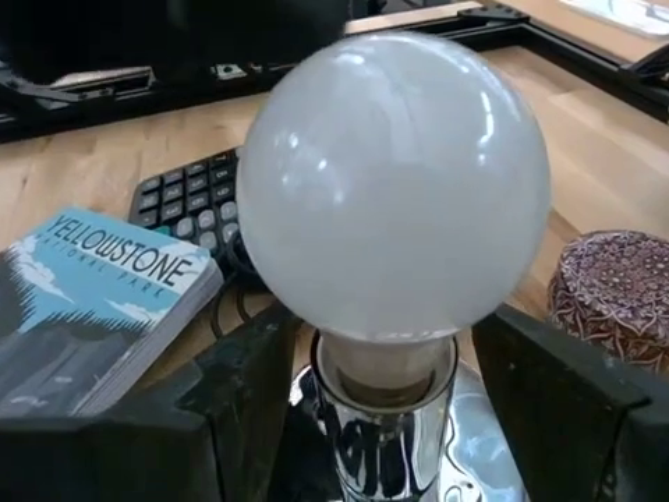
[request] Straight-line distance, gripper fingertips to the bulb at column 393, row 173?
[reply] ~5.4cm.
